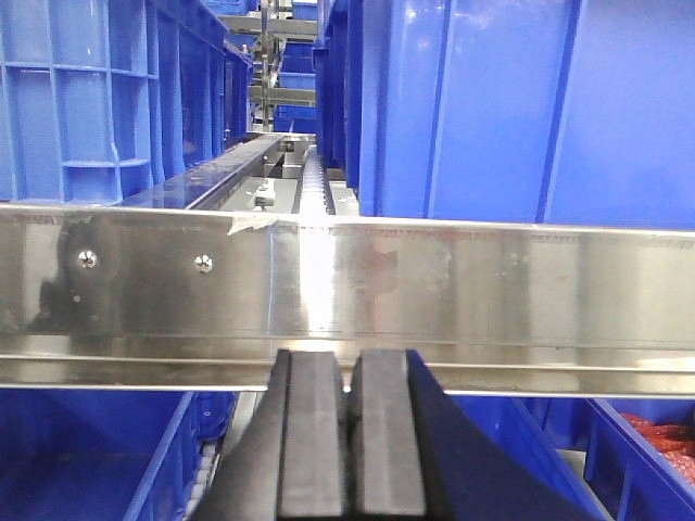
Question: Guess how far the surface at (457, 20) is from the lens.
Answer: The surface at (457, 20) sits about 0.275 m away.

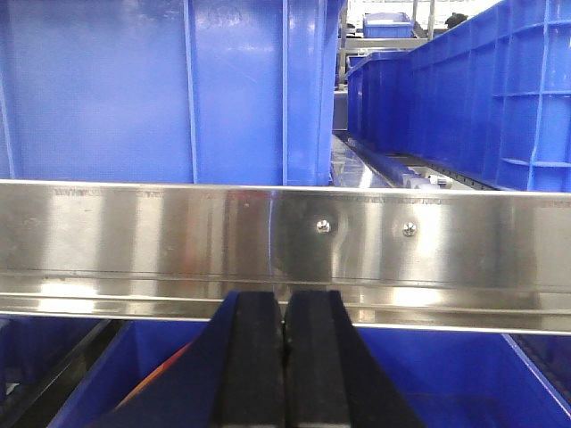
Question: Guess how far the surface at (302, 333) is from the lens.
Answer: The surface at (302, 333) sits about 0.091 m away.

